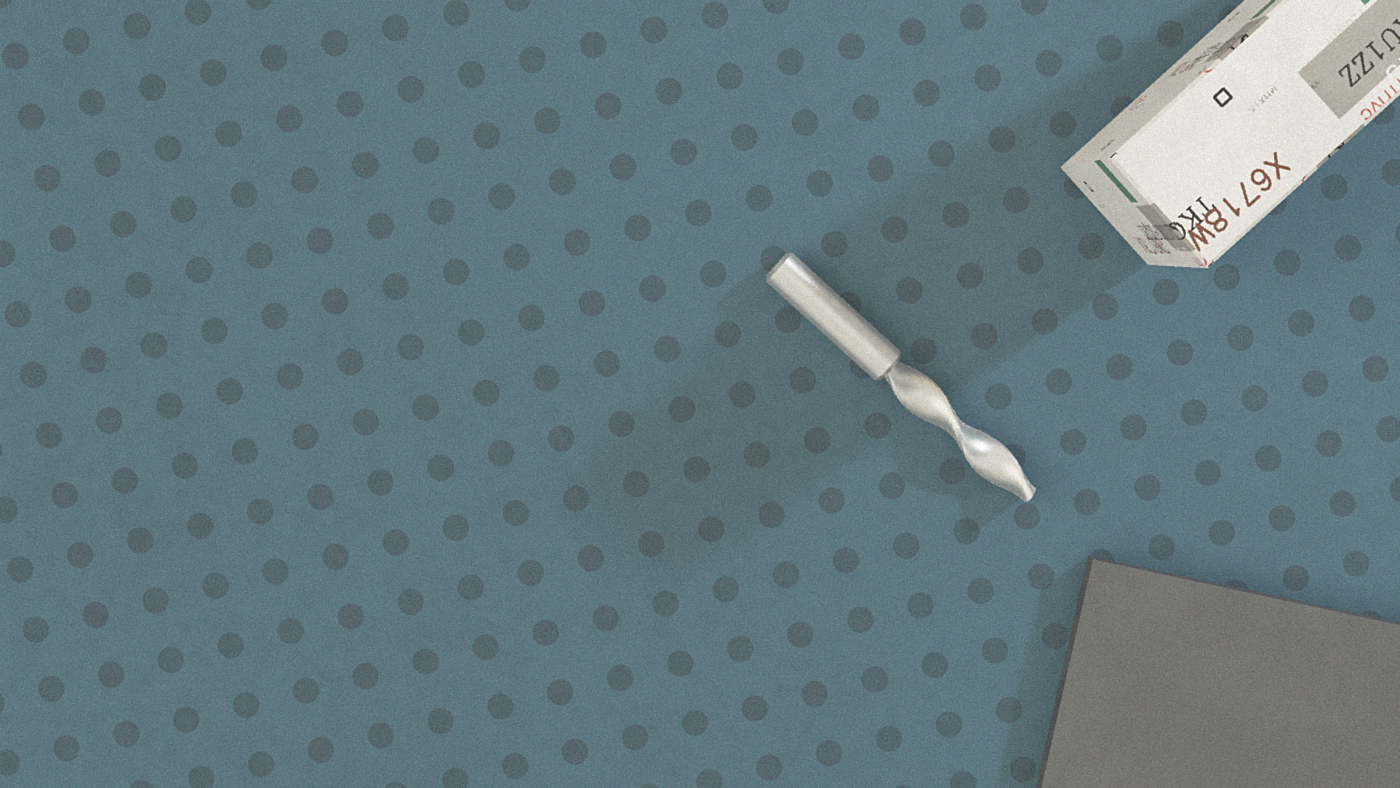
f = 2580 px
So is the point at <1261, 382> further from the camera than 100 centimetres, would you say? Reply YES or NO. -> NO
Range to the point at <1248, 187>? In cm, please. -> 51.7 centimetres
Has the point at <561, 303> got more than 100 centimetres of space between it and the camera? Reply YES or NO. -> NO
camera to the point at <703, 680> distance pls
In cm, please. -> 59.3 centimetres
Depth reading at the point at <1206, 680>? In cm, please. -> 58.6 centimetres
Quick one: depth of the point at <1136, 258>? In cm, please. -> 58.8 centimetres
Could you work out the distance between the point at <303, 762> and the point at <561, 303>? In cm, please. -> 12.1 centimetres
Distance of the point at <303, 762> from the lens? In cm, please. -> 59.4 centimetres
